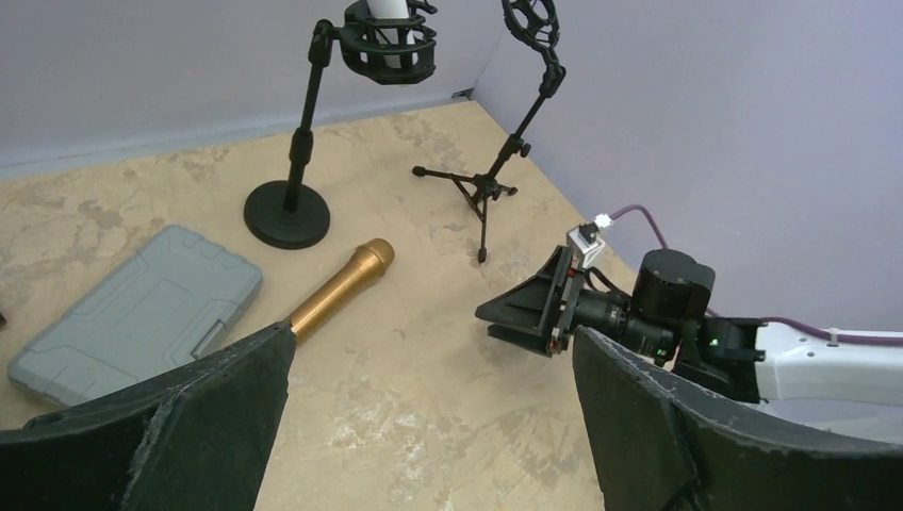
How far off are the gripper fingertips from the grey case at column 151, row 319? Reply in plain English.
I'd put it at 39.8 centimetres.

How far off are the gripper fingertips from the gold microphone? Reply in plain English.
I'd put it at 43.6 centimetres.

